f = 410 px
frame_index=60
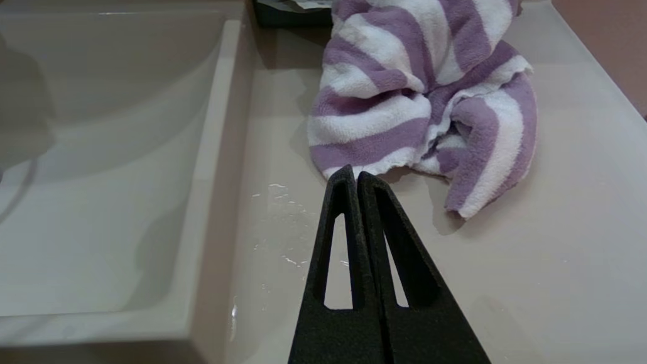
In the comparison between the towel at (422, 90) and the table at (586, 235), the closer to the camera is the table.
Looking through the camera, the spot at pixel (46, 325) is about 19.6 cm away.
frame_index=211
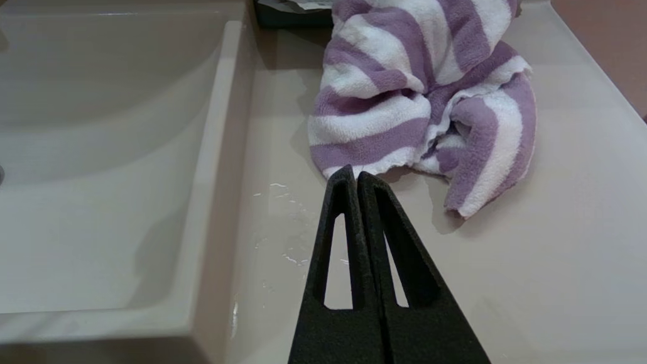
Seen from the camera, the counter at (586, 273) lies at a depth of 25.9 cm.
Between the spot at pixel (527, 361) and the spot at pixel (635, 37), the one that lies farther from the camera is the spot at pixel (635, 37).
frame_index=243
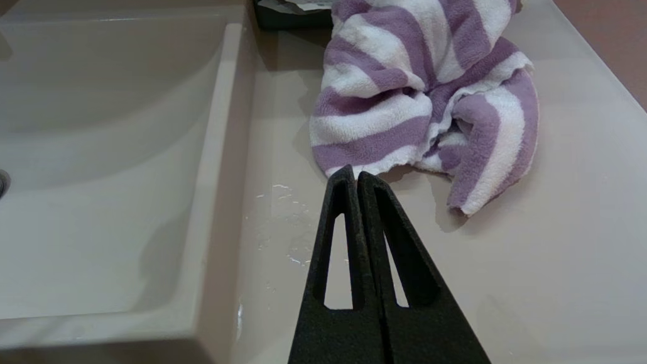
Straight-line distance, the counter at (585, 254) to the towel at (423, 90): 16.5 cm.
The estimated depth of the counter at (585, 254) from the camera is 26.4 cm.
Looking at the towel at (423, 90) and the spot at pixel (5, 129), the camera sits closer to the towel at (423, 90).
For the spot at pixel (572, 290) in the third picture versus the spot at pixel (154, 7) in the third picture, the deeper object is the spot at pixel (154, 7) in the third picture.
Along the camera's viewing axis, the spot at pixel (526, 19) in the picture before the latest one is 45.6 cm out.
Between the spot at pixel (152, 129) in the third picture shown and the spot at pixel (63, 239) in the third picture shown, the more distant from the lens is the spot at pixel (152, 129) in the third picture shown.
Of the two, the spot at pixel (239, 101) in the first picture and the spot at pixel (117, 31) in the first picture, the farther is the spot at pixel (117, 31) in the first picture.
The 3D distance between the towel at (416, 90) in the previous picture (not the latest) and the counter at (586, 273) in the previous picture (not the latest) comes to 17.5 cm.
